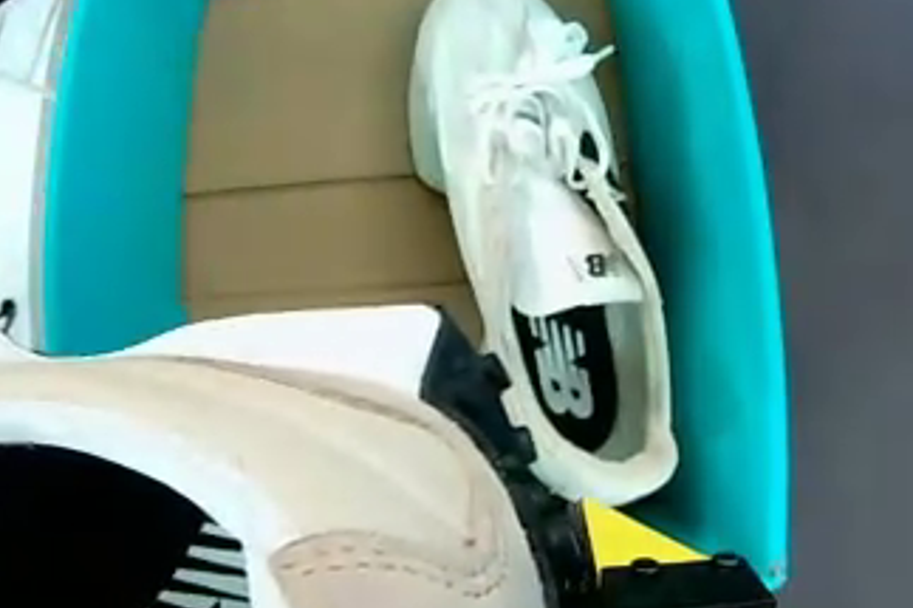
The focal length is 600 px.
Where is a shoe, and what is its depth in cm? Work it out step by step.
Location: (510, 111)
Opposite edges: (464, 258), (629, 221)
Apparent size = sqrt((629 - 464)**2 + (258 - 221)**2) = 169 px
Physical size ~ 7.3 cm
Distance = focal length * physical size / apparent size = 600 * 7.3 / 169 = 25.9 cm
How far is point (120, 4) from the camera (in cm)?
22.4
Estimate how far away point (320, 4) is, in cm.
34.8
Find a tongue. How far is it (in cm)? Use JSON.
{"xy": [566, 258], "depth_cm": 24.5}
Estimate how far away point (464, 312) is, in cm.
34.2
